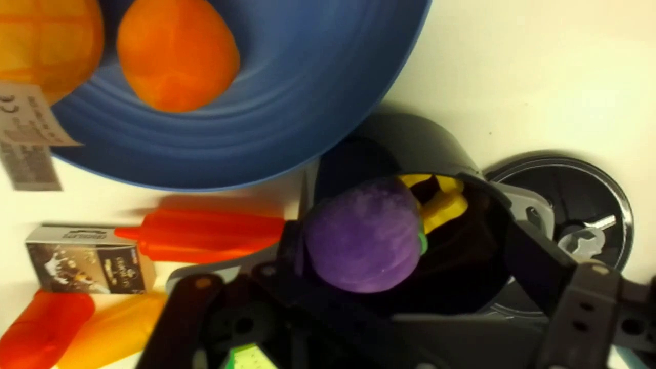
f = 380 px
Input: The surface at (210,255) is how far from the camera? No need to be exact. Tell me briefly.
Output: In camera coordinates, the surface at (210,255) has a depth of 250 mm.
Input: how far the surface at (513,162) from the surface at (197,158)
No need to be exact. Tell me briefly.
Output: A string stretched from the surface at (513,162) to the surface at (197,158) would measure 207 mm.
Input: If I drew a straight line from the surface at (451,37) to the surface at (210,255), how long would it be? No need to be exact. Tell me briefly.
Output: The Euclidean distance from the surface at (451,37) to the surface at (210,255) measures 202 mm.
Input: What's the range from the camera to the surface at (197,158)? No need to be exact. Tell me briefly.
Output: From where the picture was taken, the surface at (197,158) is about 229 mm away.
